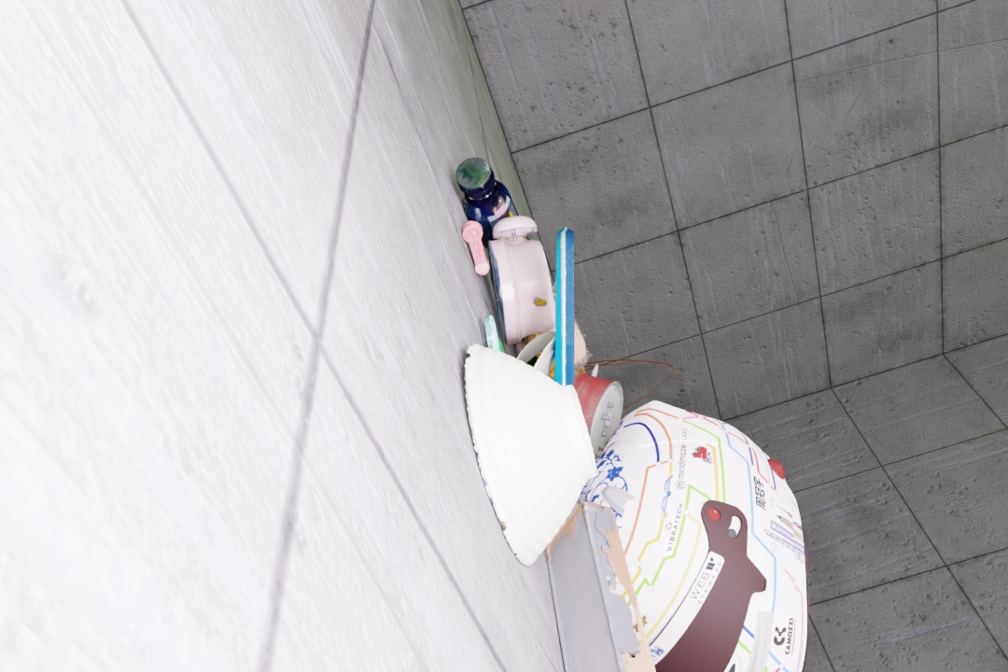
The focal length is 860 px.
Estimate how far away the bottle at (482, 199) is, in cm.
100.0
